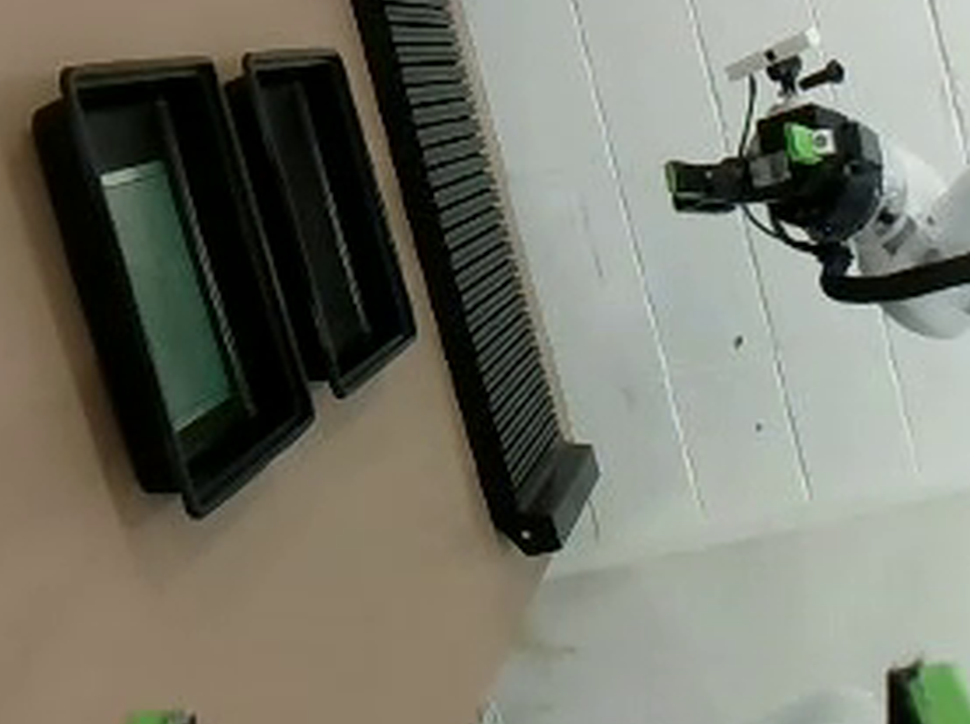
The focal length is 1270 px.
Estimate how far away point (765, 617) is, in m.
2.107
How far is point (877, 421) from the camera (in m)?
2.075
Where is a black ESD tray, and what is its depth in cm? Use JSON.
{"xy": [134, 138], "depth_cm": 55.0}
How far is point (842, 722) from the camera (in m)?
1.050
